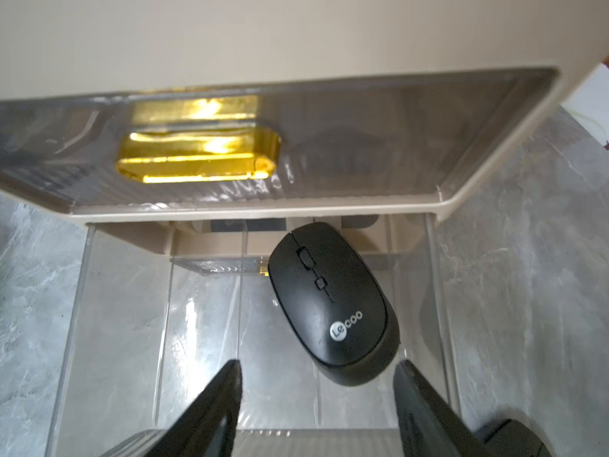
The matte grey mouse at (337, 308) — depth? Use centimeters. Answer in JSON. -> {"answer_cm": 15.1}
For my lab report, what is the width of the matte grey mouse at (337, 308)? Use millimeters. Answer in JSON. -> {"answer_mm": 57}
